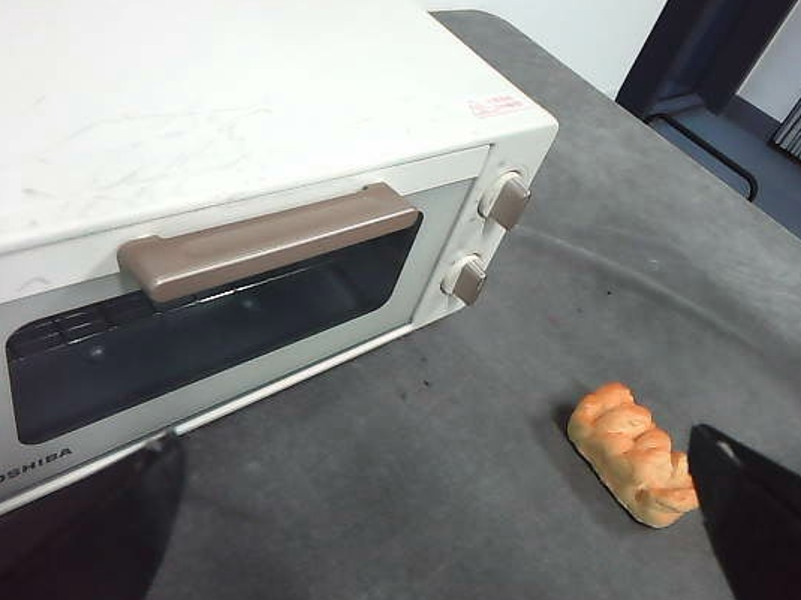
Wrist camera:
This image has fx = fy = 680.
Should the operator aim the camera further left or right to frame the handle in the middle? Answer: left
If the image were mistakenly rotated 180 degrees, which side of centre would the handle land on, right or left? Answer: right
